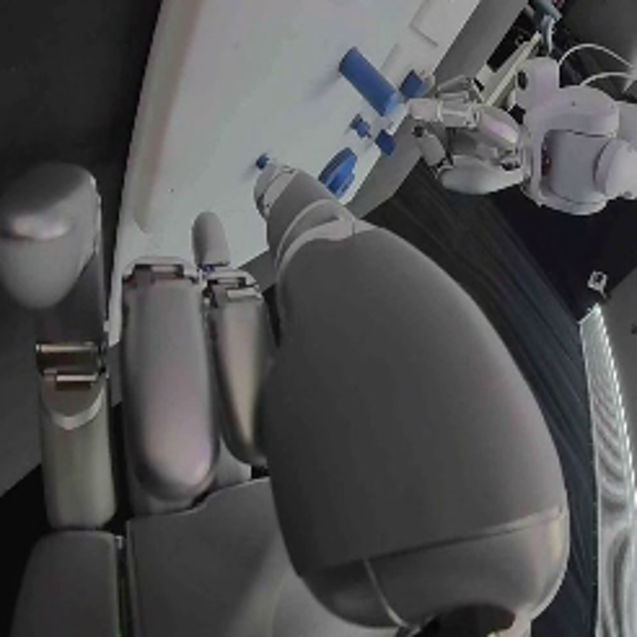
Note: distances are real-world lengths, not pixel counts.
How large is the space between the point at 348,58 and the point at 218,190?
96mm

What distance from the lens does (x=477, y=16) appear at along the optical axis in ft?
1.19

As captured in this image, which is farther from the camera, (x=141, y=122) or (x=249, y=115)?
(x=249, y=115)

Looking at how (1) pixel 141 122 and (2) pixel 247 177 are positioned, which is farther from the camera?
(2) pixel 247 177

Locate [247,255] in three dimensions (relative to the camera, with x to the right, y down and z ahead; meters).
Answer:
(-0.067, -0.048, 0.323)

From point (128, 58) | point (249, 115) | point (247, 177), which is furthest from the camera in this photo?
point (247, 177)

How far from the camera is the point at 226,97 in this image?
13.0 centimetres

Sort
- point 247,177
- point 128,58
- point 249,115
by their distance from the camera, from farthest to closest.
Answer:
point 247,177 > point 249,115 > point 128,58

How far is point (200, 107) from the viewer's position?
12.2 cm

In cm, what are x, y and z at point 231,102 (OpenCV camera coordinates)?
(-3.7, -7.4, 13.5)

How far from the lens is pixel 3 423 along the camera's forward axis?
0.18 meters

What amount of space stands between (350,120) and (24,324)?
0.28 m

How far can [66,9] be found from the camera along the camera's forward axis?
71mm

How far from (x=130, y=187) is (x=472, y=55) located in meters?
0.57

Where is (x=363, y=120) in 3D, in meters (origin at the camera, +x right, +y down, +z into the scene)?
(0.044, -0.147, 0.302)

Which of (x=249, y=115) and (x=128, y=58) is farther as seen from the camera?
(x=249, y=115)

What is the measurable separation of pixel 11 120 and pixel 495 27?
66.7cm

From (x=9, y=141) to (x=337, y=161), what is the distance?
28.1 cm

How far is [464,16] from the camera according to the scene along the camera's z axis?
0.30 m

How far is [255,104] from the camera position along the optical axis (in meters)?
0.15

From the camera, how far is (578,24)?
1112 millimetres

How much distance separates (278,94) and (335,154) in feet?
0.57

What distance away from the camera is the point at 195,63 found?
104 millimetres
